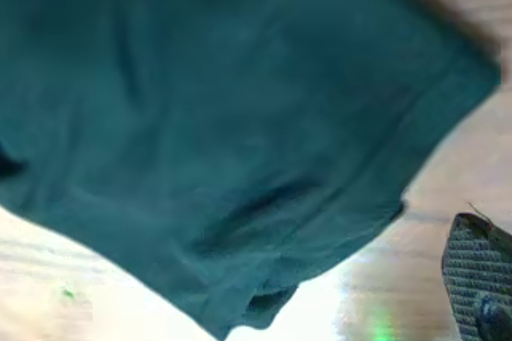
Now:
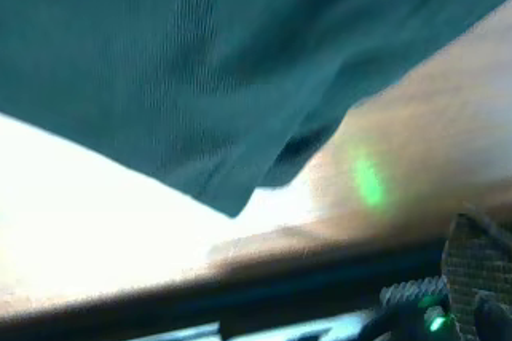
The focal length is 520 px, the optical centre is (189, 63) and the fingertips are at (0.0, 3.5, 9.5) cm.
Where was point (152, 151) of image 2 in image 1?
[164, 283]
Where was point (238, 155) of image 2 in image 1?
[218, 298]
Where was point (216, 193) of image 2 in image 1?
[207, 319]
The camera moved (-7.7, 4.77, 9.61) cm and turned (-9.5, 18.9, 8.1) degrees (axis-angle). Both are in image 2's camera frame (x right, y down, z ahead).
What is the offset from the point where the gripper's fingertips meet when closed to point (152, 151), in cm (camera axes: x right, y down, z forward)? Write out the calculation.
In image 1: (164, 283)
Lens distortion: small
Without the rotation = (164, 283) rotated by (9.5, -18.9, -8.1) degrees = (16, 211)
Parallax in x = 16 - 152 = -136 px
Pixels from centre = 16 - 189 = -173 px
Depth = (focal length * move right - pixels from centre * move ahead) / parallax = (520 * (-7.7) - (-173) * 9.61) / (-136) = (-4004 - (-1662.53)) / (-136) = -2341.47 / (-136) = 17.2 cm
Right of the camera = (x - centre x) * depth / focal length = (152 - 189) * 17.2 / 520 = -1.2 cm
Down from the camera = (y - centre y) * depth / focal length = (151 - 63) * 17.2 / 520 = 2.9 cm
From the fingertips = (right, down, depth) - fingertips = (-1.2, 2.9, 17.2) - (0.0, 3.5, 9.5) = (-1.2, -0.6, 7.7) cm
If I closed now, would that point be between the fingertips? no
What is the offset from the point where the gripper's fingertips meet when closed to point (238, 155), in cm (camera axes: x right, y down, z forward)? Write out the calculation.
In image 1: (218, 298)
Lens distortion: small
Without the rotation = (218, 298) rotated by (9.5, -18.9, -8.1) degrees = (73, 211)
Parallax in x = 73 - 238 = -165 px
Pixels from centre = 73 - 189 = -116 px
Depth = (focal length * move right - pixels from centre * move ahead) / parallax = (520 * (-7.7) - (-116) * 9.61) / (-165) = (-4004 - (-1114.76)) / (-165) = -2889.24 / (-165) = 17.5 cm
Right of the camera = (x - centre x) * depth / focal length = (238 - 189) * 17.5 / 520 = 1.6 cm
Down from the camera = (y - centre y) * depth / focal length = (155 - 63) * 17.5 / 520 = 3.1 cm
From the fingertips = (right, down, depth) - fingertips = (1.6, 3.1, 17.5) - (0.0, 3.5, 9.5) = (1.6, -0.4, 8.0) cm
If I closed now, would that point be between the fingertips? no
